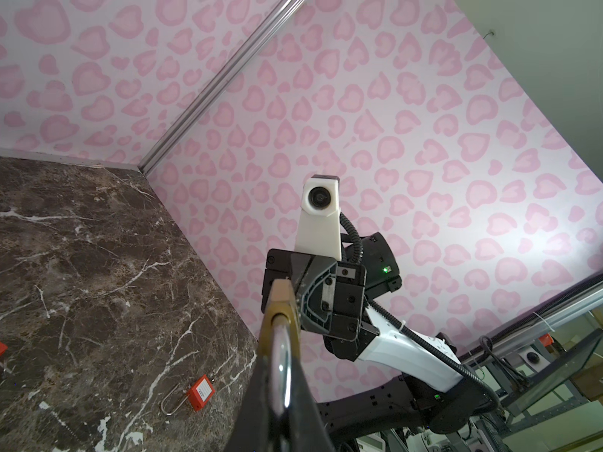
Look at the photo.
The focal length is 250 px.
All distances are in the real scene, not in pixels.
Distance from point (54, 127) to point (460, 218)? Answer: 99.9 cm
Give me the range from the camera to point (54, 127). Answer: 48.7 cm
Judging from the image, how far is point (63, 203) from point (85, 303)? Answer: 21.2 cm
Could you estimate how far point (460, 218) is from the camera? Answer: 73.3 cm
